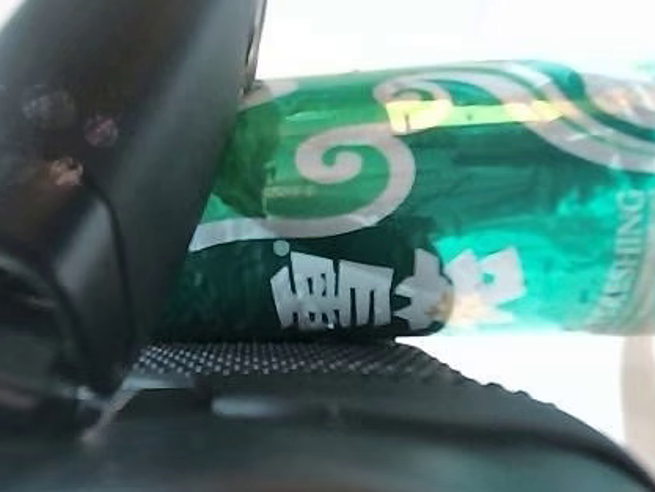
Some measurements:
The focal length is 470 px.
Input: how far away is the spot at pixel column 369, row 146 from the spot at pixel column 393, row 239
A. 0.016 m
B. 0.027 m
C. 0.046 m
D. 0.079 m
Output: A
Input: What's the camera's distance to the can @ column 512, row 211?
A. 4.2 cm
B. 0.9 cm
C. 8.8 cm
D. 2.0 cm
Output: C
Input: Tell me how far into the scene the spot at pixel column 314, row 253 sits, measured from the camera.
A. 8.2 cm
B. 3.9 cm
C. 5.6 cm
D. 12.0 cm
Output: A
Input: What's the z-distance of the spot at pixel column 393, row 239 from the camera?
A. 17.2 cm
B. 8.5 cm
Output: B
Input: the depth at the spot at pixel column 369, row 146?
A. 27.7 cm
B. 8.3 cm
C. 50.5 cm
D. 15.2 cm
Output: B
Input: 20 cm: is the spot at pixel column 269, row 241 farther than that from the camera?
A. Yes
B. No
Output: B
